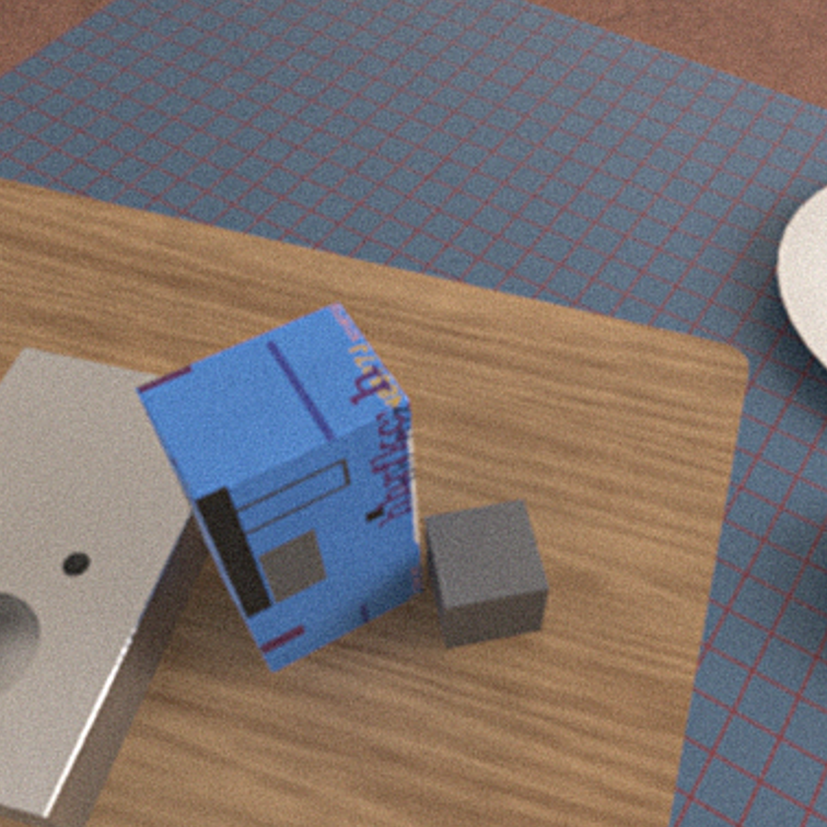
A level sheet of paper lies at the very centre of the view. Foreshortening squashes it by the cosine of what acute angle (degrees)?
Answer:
37
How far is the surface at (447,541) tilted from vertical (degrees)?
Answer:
90
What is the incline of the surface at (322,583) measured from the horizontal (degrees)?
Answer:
90
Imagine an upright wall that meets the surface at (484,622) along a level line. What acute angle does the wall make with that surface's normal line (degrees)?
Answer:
90
